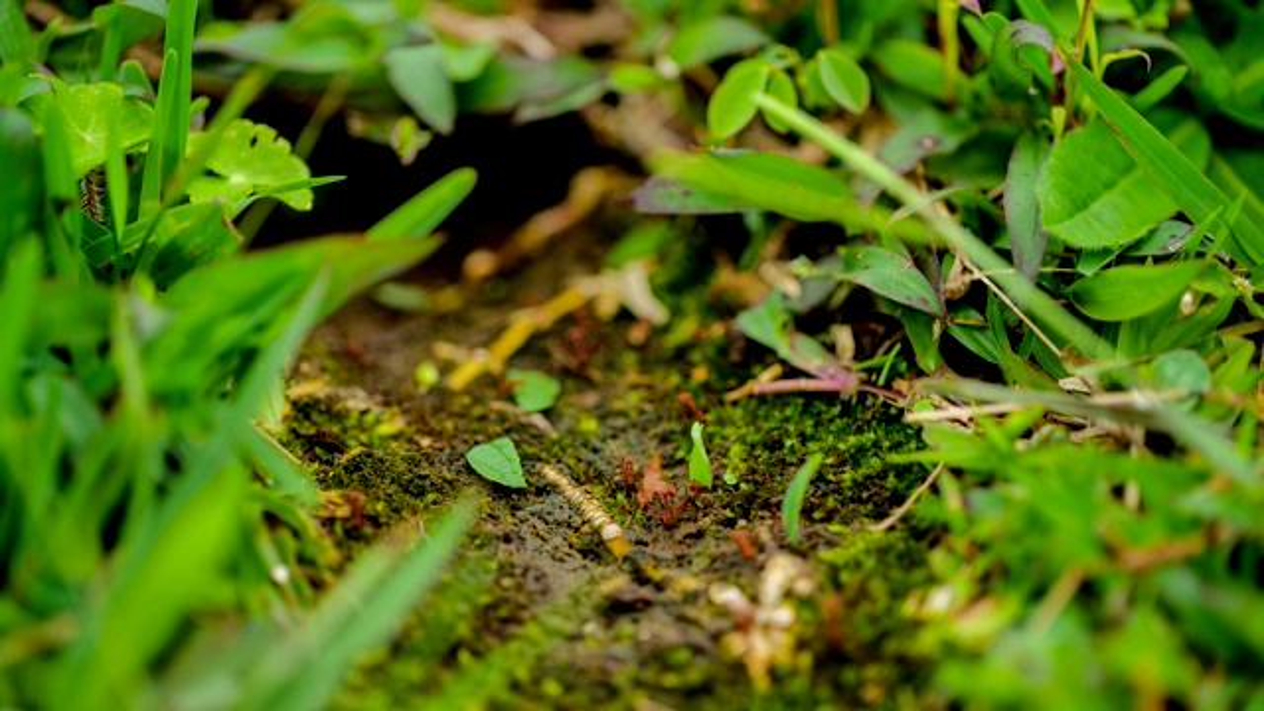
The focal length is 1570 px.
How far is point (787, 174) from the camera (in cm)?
19.8
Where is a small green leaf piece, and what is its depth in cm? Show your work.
Position in the image: (1108, 186)
Edges: (1043, 220), (1207, 137)
Span in pixels = sqrt((1207 - 1043)^2 + (220 - 137)^2) = 184 px
True span: about 2.1 cm
Depth = focal length * true span / span in pixels = 1570 * 2.1 / 184 = 17.9 cm
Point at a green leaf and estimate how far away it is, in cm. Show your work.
Position in the image: (763, 190)
Edges: (654, 170), (925, 228)
Span in pixels = sqrt((925 - 654)^2 + (228 - 170)^2) = 277 px
True span: about 3.5 cm
Depth = focal length * true span / span in pixels = 1570 * 3.5 / 277 = 19.8 cm
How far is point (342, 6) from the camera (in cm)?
21.7
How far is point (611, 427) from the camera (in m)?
0.200
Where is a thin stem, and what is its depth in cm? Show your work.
Position in the image: (943, 230)
Edges: (761, 95), (1112, 356)
Span in pixels = sqrt((1112 - 761)^2 + (356 - 95)^2) = 437 px
True span: about 4.9 cm
Depth = focal length * true span / span in pixels = 1570 * 4.9 / 437 = 17.6 cm
